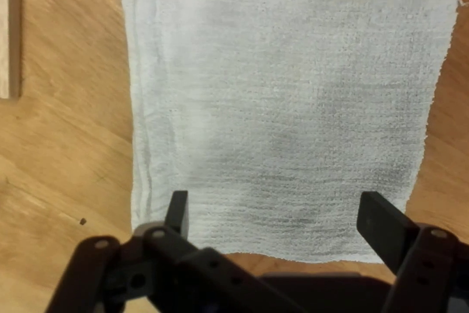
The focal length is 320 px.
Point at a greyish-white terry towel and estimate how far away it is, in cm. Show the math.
Pixel: (283, 85)
Endpoints: (133, 131), (425, 131)
Size in pixels = 425 - 133 = 292 px
Actual size ≈ 19.9 cm
Depth = focal length · actual size / size in pixels = 320 · 19.9 / 292 = 21.8 cm
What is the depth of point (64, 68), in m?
0.217
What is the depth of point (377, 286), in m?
0.091
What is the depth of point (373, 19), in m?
0.198
